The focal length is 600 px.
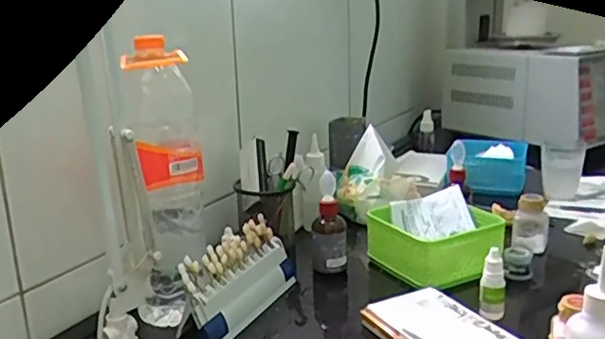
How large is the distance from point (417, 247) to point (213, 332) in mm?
252

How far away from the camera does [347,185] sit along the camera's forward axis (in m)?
0.94

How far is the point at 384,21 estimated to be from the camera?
6.106 ft

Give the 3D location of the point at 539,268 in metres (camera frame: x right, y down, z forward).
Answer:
(0.307, 0.129, 0.784)

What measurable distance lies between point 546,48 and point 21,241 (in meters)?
1.41

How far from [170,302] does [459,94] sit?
117.2 cm

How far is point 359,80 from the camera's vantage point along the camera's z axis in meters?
1.33

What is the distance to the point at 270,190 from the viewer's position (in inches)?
33.98

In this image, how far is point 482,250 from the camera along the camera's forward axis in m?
0.71

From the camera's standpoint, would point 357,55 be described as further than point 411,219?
Yes

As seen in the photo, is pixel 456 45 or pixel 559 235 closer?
pixel 559 235

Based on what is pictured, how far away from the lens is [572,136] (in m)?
1.52

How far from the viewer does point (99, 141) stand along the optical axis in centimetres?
56.8

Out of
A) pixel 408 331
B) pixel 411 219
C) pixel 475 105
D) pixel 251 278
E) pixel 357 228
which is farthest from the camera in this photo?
pixel 475 105

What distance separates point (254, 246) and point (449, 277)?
0.23 meters

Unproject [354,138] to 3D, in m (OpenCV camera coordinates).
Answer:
(0.095, -0.057, 1.108)

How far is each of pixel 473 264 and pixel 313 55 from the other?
0.51 metres

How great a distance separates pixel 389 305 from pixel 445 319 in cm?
5.9

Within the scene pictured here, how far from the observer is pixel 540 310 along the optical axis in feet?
2.66

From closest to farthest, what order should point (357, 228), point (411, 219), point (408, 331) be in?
point (408, 331) → point (411, 219) → point (357, 228)

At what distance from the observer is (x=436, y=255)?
699 mm

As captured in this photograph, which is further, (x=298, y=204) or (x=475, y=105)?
(x=475, y=105)

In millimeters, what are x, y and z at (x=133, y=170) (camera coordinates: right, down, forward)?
(-163, 1, 580)
